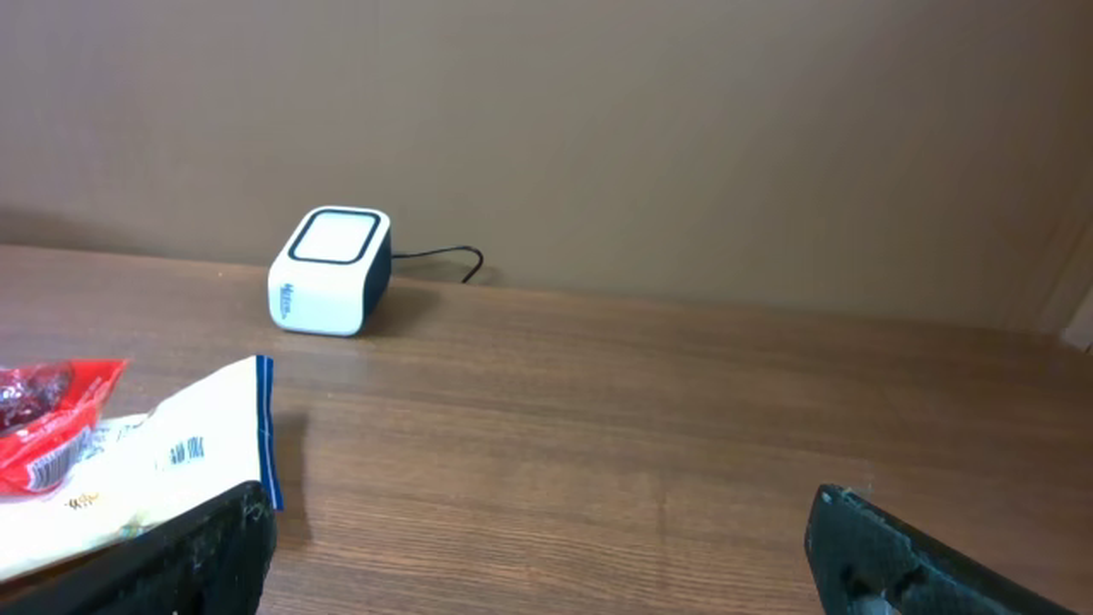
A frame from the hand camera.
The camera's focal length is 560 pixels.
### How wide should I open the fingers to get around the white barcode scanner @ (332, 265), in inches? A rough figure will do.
Around 4 in

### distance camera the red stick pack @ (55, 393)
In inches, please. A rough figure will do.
Around 12 in

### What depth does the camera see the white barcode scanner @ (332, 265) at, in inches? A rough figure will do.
Around 20 in

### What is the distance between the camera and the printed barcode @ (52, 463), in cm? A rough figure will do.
Around 28 cm

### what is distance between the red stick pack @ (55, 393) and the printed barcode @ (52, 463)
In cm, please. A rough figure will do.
Around 5 cm

